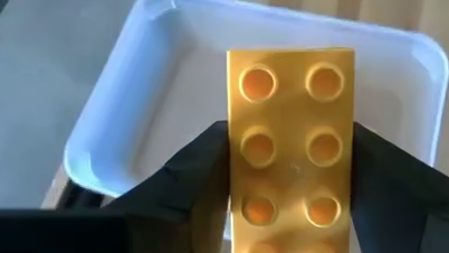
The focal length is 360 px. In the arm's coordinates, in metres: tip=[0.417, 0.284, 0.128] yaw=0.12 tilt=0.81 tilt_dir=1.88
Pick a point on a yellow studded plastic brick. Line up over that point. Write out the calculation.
Yellow studded plastic brick: pixel (290, 85)
Spot straight below the gripper: (288, 140)
Gap right in the image ≈ 0.004 m
Gap up in the image ≈ 0.007 m
Image right, in the arm's axes = (cos(yaw), sin(yaw)) = (cos(0.12), sin(0.12)) = (0.993, 0.120)
Image up, in the arm's axes = (-sin(yaw), cos(yaw)) = (-0.120, 0.993)
Move = gap right × image right + gap up × image up = 0.004 × (0.993, 0.120) + 0.007 × (-0.120, 0.993) = (0.003, 0.007) m
Target = tip + move = (0.417, 0.284) + (0.003, 0.007) = (0.420, 0.291) m
Distance to move = √(0.003² + 0.007²) = 0.008 m
Already lined up (within 0.02 m)? 0.008 < 0.02, so yes
